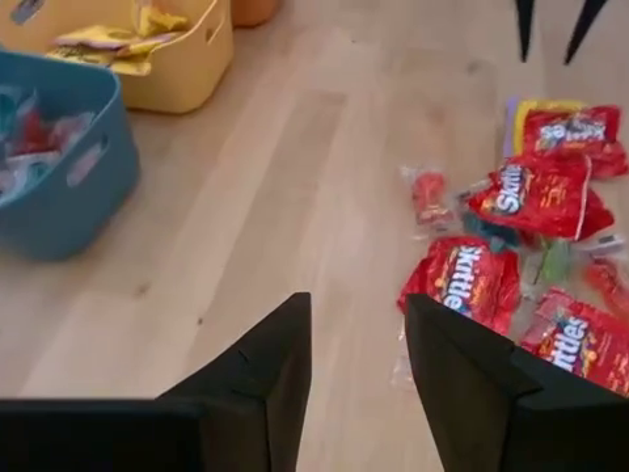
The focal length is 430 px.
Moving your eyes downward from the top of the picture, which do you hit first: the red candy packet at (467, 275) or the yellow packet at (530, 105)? the yellow packet
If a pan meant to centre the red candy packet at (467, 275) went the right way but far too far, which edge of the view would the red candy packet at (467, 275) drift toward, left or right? left
